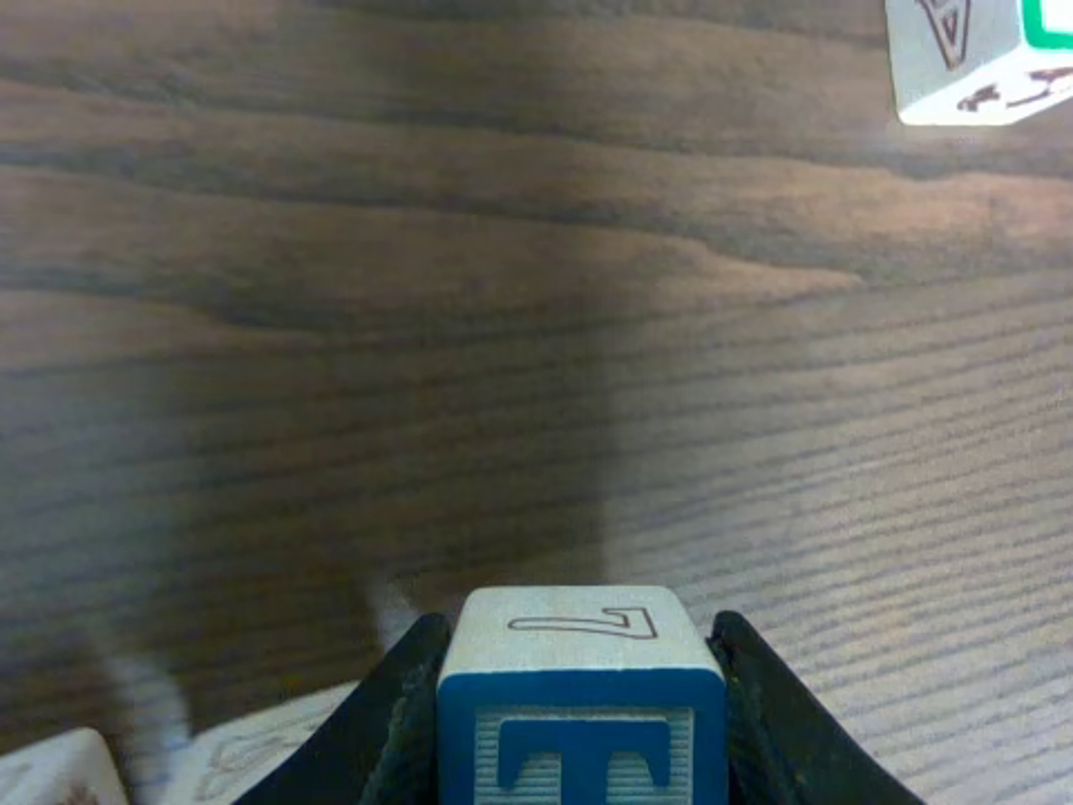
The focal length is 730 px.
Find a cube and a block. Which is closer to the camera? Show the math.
Cube: pixel (993, 57), depth ≈ 12.5 cm
Block: pixel (580, 678), depth ≈ 7.3 cm
Compare the depths: 7.3 < 12.5
Answer: block
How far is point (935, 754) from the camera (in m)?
0.146
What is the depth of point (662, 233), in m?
0.131
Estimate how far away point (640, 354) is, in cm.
13.0
